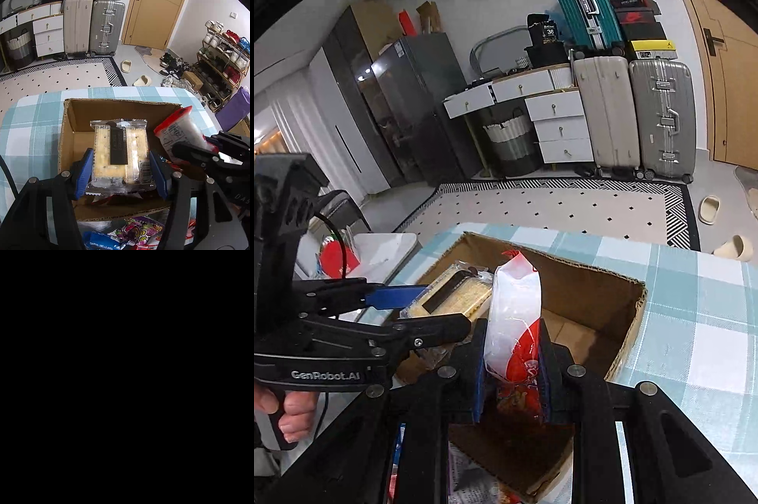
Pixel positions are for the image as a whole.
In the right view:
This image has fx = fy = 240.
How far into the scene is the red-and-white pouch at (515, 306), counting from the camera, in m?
0.109 m

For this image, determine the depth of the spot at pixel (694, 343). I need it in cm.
16.6 cm

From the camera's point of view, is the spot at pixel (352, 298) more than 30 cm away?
no

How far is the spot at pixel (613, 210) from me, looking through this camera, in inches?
43.9 in

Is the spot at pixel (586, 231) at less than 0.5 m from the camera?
no

